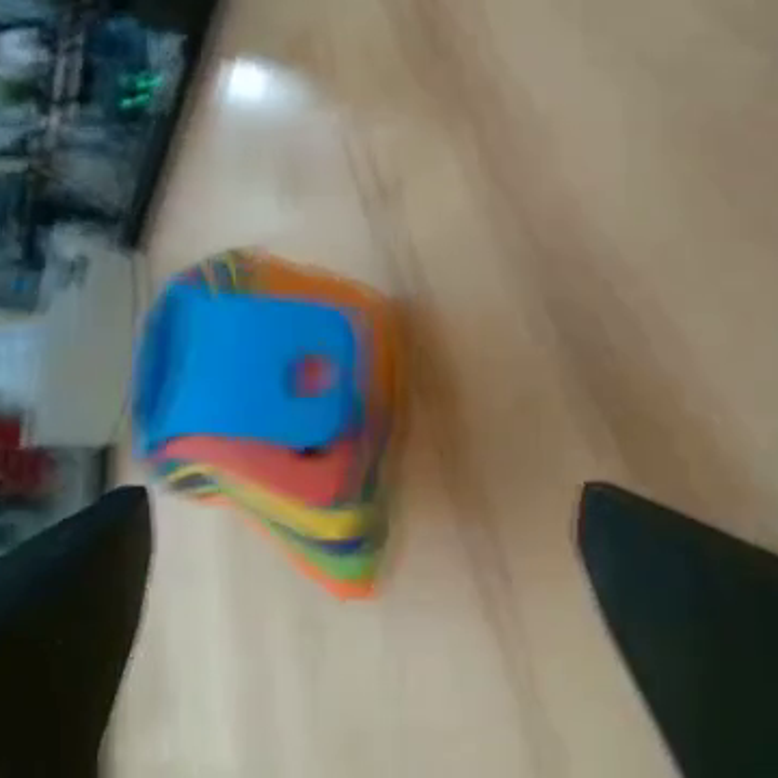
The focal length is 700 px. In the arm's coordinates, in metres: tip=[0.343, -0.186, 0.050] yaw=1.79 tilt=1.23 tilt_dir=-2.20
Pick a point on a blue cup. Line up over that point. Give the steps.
Blue cup: at (251, 370)
Where the gripper would land: (638, 555)
Gap right in the picture ≈ -0.061 m
Gap up in the picture ≈ 0.054 m
Picture right, in the arm's axes = (cos(yaw), sin(yaw)) = (cos(1.79), sin(1.79)) = (-0.217, 0.976)
Picture up, in the arm's axes = (-sin(yaw), cos(yaw)) = (-0.976, -0.217)
Move = gap right × picture right + gap up × picture up = -0.061 × (-0.217, 0.976) + 0.054 × (-0.976, -0.217) = (-0.039, -0.071) m
Target = tip + move = (0.343, -0.186) + (-0.039, -0.071) = (0.304, -0.257) m
Length of the move = √((-0.039)² + (-0.071)²) = 0.081 m
Lined up to begin with (within 0.02 m)? 0.081 ≥ 0.02, so no
